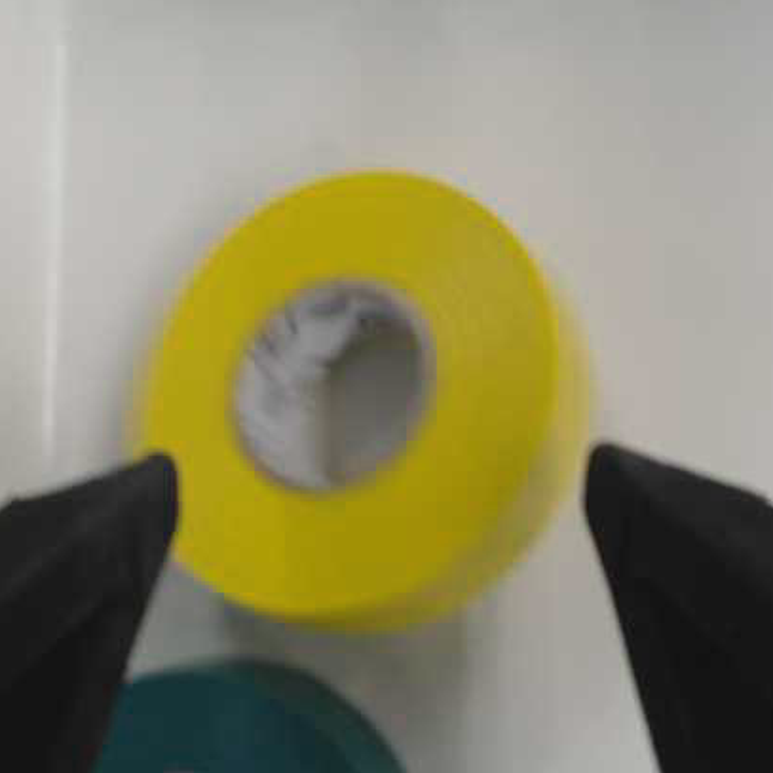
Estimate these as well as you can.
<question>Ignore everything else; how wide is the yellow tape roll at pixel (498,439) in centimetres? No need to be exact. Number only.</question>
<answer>7</answer>
